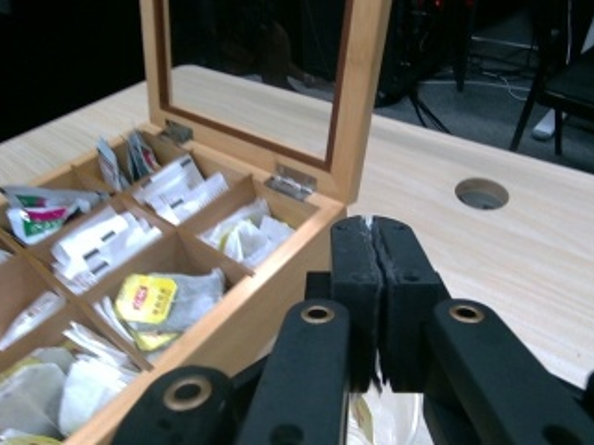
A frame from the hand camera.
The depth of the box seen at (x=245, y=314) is 0.7 feet.
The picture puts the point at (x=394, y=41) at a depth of 5.3 feet.
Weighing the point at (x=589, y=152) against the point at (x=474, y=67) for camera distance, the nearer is the point at (x=589, y=152).
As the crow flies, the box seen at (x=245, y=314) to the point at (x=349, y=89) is 0.5 feet.
